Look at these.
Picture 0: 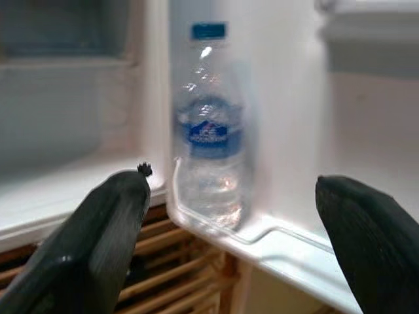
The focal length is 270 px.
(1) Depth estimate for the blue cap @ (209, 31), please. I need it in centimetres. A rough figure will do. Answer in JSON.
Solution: {"estimate_cm": 21}
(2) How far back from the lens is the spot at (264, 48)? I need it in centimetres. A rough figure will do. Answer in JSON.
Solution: {"estimate_cm": 26}
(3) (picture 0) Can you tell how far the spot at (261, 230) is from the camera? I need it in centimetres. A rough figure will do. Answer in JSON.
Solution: {"estimate_cm": 31}
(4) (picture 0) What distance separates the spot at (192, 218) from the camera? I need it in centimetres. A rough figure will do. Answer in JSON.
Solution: {"estimate_cm": 31}
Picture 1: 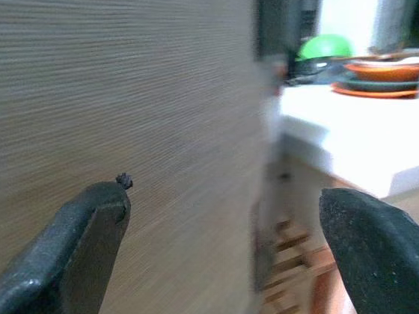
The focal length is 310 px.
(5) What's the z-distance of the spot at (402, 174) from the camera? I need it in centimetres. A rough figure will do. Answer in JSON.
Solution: {"estimate_cm": 39}
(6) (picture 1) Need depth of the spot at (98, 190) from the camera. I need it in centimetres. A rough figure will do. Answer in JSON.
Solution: {"estimate_cm": 9}
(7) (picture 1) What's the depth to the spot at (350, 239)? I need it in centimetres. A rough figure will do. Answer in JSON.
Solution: {"estimate_cm": 8}
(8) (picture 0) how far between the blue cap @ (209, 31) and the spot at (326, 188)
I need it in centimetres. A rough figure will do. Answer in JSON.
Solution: {"estimate_cm": 17}
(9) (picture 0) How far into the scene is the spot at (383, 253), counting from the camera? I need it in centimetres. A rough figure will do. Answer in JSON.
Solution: {"estimate_cm": 6}
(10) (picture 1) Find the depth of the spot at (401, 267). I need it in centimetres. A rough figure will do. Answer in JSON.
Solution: {"estimate_cm": 6}
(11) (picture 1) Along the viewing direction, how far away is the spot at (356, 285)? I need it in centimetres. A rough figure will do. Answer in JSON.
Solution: {"estimate_cm": 8}
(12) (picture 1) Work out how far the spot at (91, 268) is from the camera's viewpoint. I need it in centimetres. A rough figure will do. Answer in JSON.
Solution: {"estimate_cm": 7}
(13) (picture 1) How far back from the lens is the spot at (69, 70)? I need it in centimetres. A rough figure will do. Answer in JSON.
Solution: {"estimate_cm": 10}
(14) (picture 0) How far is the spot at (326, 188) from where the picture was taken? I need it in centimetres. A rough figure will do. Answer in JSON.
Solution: {"estimate_cm": 9}
